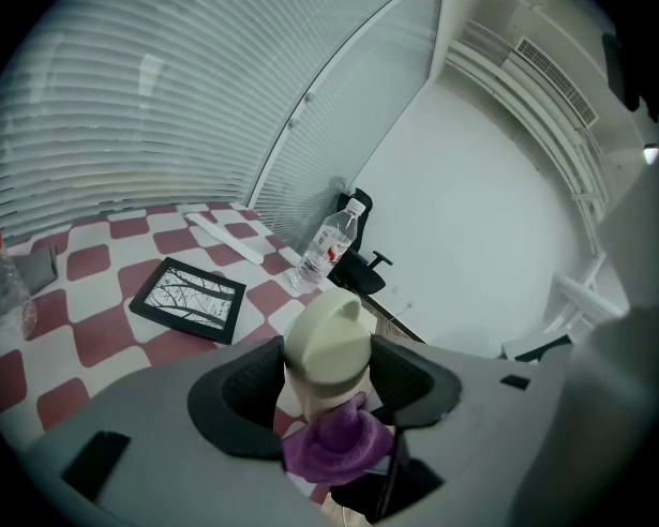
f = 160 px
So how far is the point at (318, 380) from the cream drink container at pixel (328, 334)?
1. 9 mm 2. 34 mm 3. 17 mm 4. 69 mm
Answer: 2. 34 mm
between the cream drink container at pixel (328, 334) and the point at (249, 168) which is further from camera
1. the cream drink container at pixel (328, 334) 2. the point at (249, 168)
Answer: 2. the point at (249, 168)
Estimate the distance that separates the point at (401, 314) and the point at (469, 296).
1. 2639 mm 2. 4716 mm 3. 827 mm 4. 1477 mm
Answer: 3. 827 mm
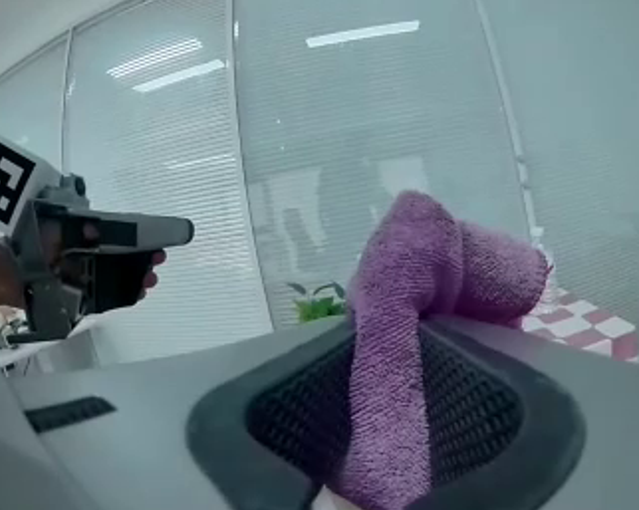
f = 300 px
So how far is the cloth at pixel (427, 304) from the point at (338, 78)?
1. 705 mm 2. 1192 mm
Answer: 2. 1192 mm
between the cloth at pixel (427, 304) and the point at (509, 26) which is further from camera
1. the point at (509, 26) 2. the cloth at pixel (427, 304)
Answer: 1. the point at (509, 26)
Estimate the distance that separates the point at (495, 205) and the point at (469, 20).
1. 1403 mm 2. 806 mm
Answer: 2. 806 mm
